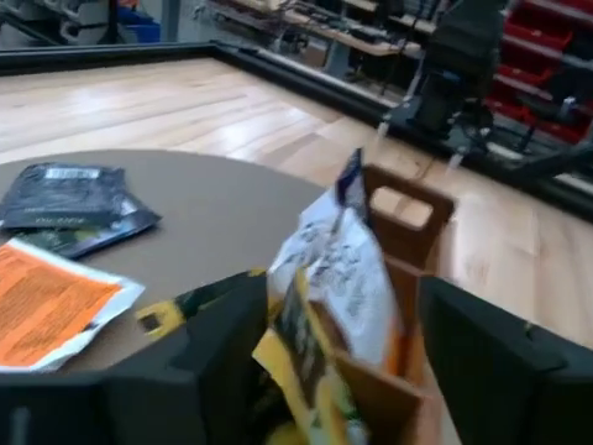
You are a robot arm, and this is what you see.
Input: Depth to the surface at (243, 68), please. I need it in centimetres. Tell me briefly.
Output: About 63.7 centimetres from the camera.
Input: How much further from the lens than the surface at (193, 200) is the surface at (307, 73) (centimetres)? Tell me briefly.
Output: Depth difference is 36.2 centimetres.
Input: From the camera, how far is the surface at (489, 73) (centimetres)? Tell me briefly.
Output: Estimated at 49.0 centimetres.
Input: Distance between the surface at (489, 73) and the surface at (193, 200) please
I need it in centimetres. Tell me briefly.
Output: Approximately 40.7 centimetres.
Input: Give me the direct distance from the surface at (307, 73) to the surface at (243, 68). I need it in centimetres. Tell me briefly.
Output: Looks like 10.4 centimetres.
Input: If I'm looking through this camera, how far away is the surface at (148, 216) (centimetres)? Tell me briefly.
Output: Approximately 26.6 centimetres.
